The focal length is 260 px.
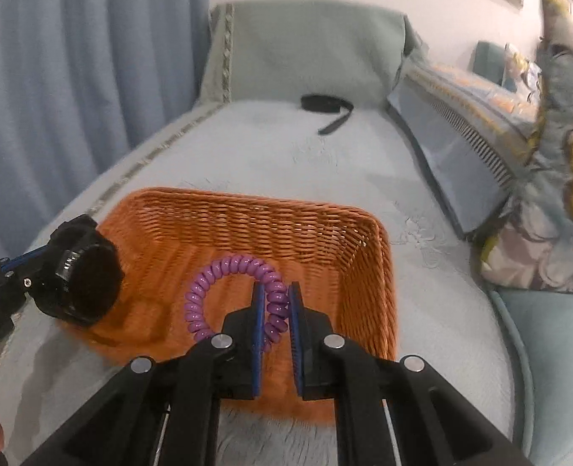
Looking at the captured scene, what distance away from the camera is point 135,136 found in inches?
26.17

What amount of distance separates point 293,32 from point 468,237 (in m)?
0.898

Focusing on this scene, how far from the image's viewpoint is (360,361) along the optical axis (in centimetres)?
6.6

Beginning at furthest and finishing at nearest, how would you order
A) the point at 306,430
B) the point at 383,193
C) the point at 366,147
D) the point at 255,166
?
the point at 366,147
the point at 255,166
the point at 383,193
the point at 306,430

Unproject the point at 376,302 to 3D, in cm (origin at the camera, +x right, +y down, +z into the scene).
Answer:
(6.7, 5.2, 18.2)

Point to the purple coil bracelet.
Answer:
(211,288)

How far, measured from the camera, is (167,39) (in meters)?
0.680

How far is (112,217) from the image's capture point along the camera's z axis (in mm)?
240

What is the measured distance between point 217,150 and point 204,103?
1.806ft

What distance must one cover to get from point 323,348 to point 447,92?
65.5 cm

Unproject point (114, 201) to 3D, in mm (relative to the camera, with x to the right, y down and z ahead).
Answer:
(-296, -53, 376)

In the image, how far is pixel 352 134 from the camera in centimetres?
61.1

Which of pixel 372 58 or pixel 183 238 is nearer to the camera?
pixel 183 238

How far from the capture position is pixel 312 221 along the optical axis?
256mm

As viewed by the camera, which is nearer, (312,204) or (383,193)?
(312,204)

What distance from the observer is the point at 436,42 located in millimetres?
772

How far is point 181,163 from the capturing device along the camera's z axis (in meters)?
0.471

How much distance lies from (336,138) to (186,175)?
349 millimetres
